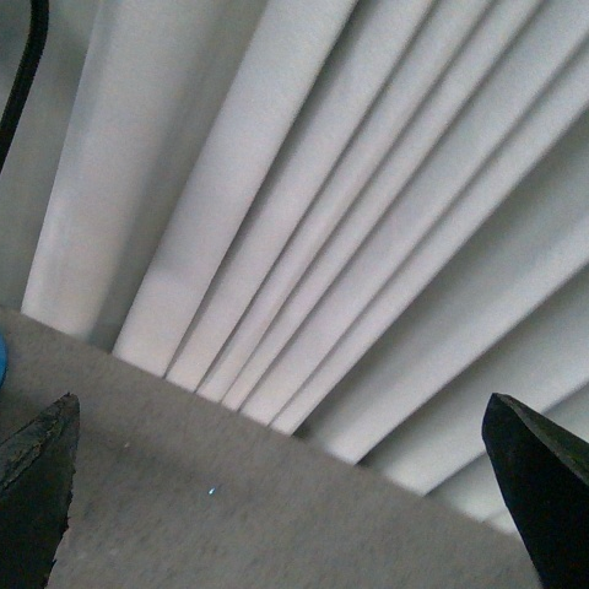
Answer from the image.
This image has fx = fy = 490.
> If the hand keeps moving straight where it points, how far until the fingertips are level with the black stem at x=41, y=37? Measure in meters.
0.242
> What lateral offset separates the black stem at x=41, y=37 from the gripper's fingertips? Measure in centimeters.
left: 12.1
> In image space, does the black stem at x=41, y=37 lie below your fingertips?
no
